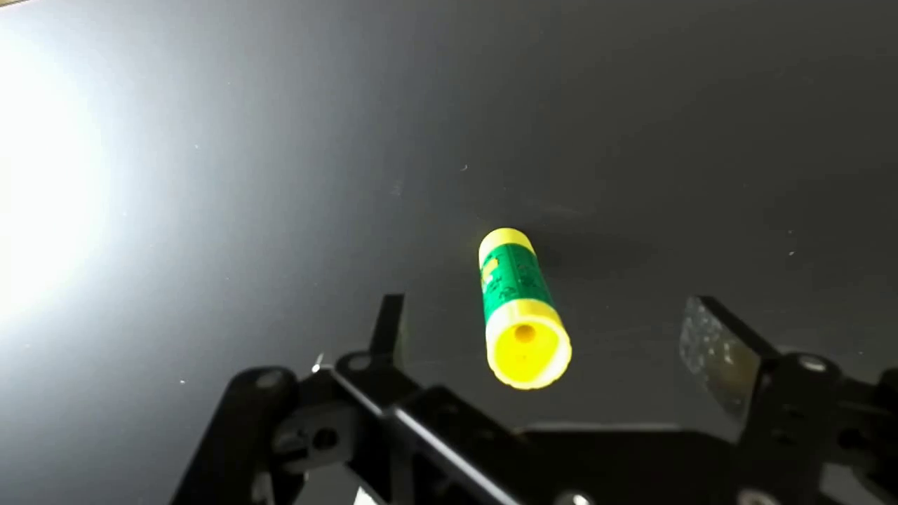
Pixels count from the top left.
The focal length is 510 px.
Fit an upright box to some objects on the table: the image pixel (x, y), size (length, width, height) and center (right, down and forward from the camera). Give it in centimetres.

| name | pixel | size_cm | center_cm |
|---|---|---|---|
| green yellow glue stick | [528, 346] | [3.5, 3.2, 10.7] | [3.2, 1.9, 24.9] |

